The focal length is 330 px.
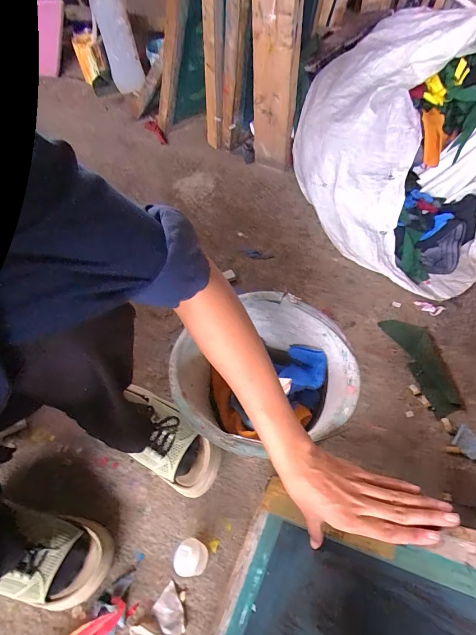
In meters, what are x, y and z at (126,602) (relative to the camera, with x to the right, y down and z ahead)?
(-0.147, 0.381, 0.422)

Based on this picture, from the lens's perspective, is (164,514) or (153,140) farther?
(153,140)

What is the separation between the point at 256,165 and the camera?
3.343 ft

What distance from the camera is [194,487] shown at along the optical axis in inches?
18.23

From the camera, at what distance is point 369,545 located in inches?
12.39

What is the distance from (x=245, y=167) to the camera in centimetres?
103.6

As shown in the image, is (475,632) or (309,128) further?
(309,128)

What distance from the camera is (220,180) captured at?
0.979 metres

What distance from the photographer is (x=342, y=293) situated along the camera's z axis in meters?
0.716

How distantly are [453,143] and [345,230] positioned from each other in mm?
313

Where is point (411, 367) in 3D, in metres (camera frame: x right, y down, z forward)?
(0.328, 0.098, 0.606)

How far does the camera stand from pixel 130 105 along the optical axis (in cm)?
132.0

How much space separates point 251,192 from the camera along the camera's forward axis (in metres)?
0.945

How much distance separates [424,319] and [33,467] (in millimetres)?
767

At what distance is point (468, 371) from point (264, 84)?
822mm

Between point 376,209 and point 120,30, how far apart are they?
1120mm

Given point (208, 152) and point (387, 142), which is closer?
point (387, 142)

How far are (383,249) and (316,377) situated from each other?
1.274ft

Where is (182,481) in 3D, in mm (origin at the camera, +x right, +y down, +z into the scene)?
(-81, 244, 477)

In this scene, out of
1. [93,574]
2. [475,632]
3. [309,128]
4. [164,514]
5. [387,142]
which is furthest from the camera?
[309,128]

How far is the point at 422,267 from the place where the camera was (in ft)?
2.469

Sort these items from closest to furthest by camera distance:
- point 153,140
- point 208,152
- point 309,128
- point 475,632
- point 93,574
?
point 475,632, point 93,574, point 309,128, point 208,152, point 153,140

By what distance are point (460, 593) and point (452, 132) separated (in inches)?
35.78
